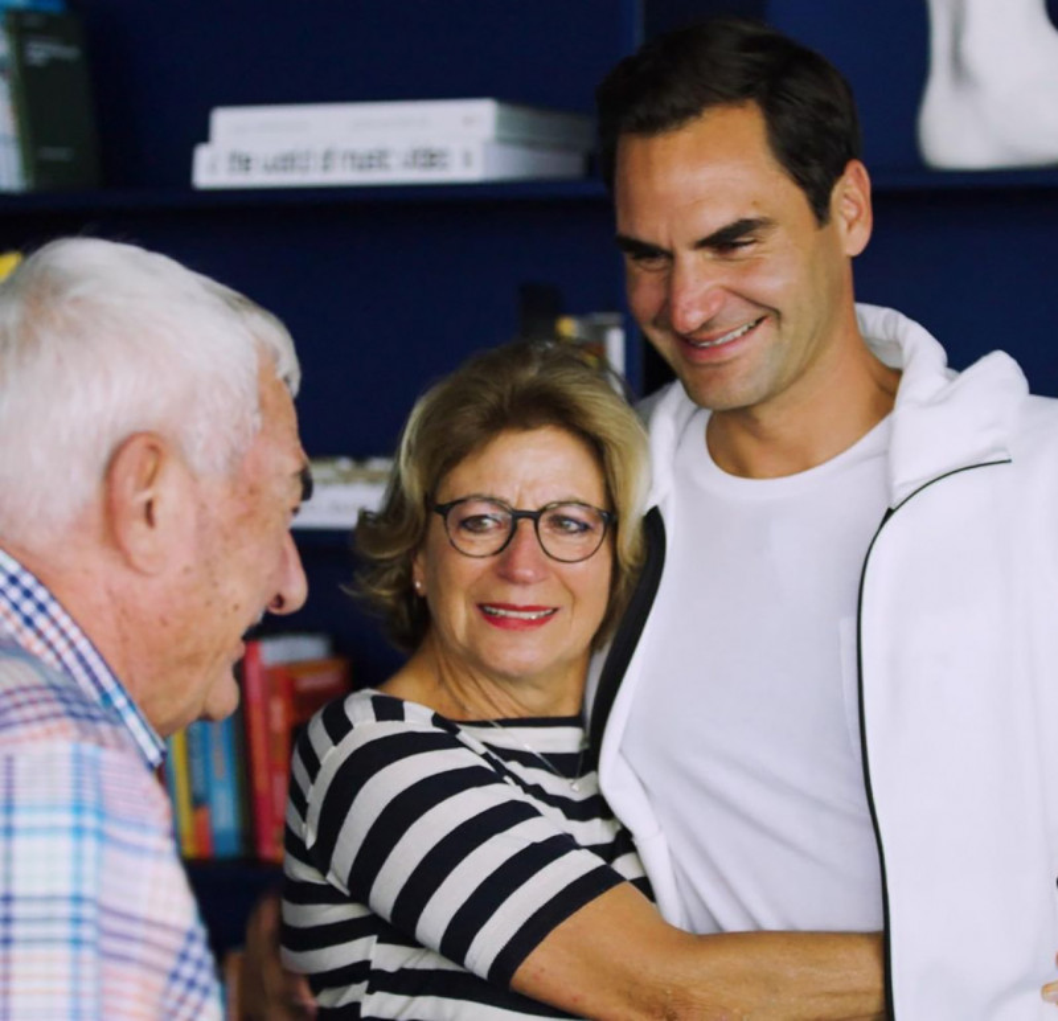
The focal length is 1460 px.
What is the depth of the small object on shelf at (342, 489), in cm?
279.5
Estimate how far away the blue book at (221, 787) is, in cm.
286.9
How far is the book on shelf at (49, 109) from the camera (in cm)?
291.8
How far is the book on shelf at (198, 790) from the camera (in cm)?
286.3
